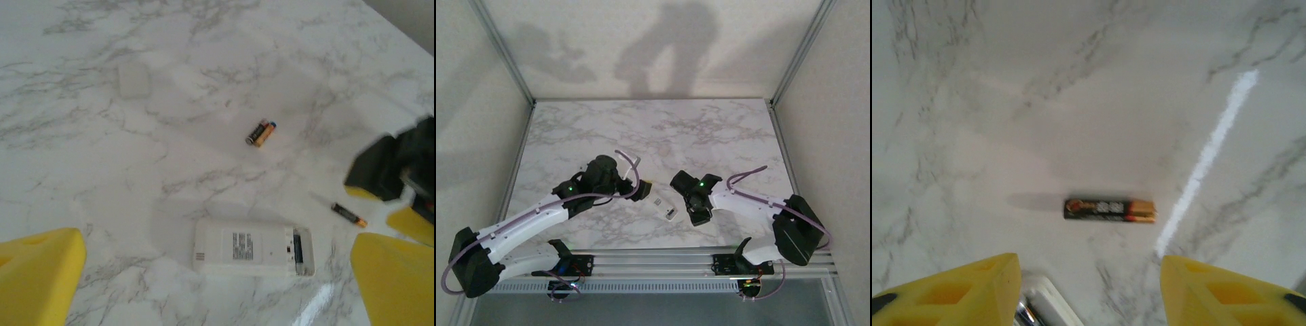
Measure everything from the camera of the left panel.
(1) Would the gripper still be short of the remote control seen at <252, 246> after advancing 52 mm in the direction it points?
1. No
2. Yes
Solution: 2
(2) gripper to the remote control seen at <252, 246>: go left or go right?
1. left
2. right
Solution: 2
